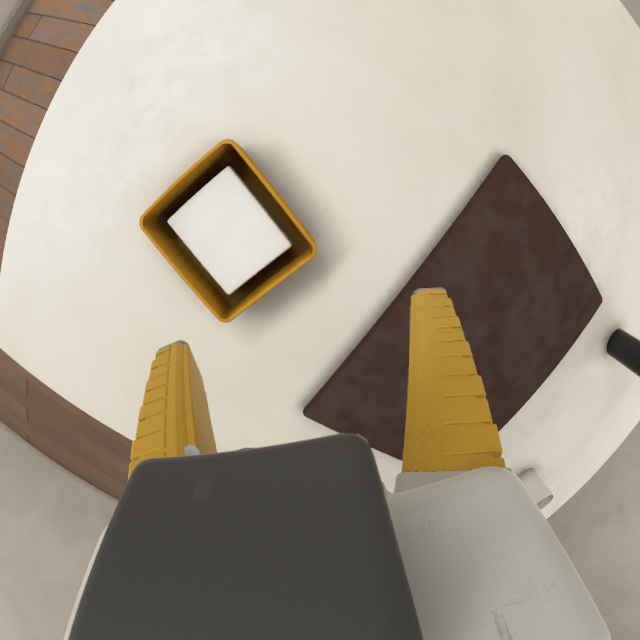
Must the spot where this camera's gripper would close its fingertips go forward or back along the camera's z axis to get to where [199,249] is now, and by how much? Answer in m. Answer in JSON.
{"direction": "forward", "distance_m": 0.164}

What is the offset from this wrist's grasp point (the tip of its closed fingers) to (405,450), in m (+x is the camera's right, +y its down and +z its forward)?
(0.031, 0.022, -0.099)

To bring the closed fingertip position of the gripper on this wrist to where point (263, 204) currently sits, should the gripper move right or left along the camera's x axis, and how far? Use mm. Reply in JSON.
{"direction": "left", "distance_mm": 56}

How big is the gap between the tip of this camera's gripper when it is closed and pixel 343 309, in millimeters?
248

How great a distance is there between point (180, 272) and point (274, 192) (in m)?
0.135

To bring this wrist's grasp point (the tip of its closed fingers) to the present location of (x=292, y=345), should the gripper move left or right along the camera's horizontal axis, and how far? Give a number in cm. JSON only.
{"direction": "left", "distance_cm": 2.7}

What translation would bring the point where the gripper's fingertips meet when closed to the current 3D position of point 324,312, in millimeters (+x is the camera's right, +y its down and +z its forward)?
(16, -19, 243)

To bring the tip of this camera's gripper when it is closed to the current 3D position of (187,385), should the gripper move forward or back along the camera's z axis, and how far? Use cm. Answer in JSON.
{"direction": "back", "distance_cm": 5.1}

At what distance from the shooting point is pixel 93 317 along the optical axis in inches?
15.23

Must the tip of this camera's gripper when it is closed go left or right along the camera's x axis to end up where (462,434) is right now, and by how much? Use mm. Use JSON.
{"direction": "right", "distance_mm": 44}

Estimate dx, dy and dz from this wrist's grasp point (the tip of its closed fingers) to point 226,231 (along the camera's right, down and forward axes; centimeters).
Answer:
(-9.3, -10.7, 15.9)

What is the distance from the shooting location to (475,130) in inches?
12.93

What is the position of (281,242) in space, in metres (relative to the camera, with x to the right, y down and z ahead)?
(-0.042, -0.085, 0.338)

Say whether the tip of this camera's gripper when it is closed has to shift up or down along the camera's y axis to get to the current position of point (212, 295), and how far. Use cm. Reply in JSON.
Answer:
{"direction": "up", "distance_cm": 3.9}

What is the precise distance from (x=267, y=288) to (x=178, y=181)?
0.501 ft

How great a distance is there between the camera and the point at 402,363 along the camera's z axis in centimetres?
43.0

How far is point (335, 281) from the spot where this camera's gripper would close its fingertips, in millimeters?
237

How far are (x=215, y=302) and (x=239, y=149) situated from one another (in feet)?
0.576

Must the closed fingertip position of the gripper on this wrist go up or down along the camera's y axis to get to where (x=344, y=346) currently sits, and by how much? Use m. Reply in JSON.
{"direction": "down", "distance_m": 0.027}

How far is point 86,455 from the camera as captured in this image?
1.462 metres
